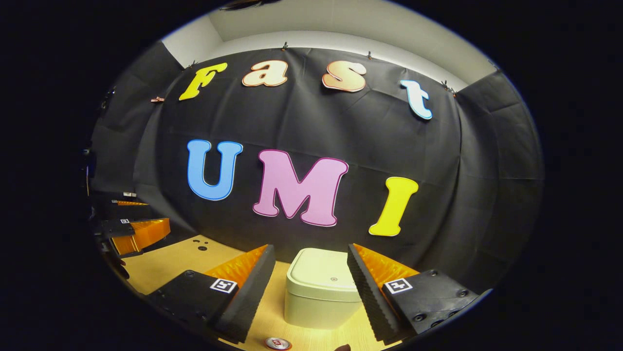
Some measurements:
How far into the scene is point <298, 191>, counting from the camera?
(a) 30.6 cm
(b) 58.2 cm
b
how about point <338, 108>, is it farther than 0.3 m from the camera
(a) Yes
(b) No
a
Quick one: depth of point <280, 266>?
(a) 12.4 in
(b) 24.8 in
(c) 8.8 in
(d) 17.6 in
b
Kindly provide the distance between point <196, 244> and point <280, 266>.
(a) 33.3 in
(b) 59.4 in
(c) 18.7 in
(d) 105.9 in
c
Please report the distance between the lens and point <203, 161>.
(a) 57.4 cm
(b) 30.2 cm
a
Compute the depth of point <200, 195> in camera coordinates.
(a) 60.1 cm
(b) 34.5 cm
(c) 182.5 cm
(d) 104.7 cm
a
